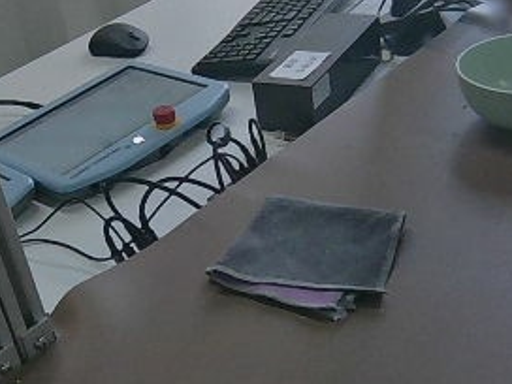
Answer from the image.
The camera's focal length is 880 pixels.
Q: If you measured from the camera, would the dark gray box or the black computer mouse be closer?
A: The dark gray box.
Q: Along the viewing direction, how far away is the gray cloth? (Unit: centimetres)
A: 69.4 centimetres.
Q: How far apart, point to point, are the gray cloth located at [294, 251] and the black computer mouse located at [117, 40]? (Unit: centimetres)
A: 81.3 centimetres.
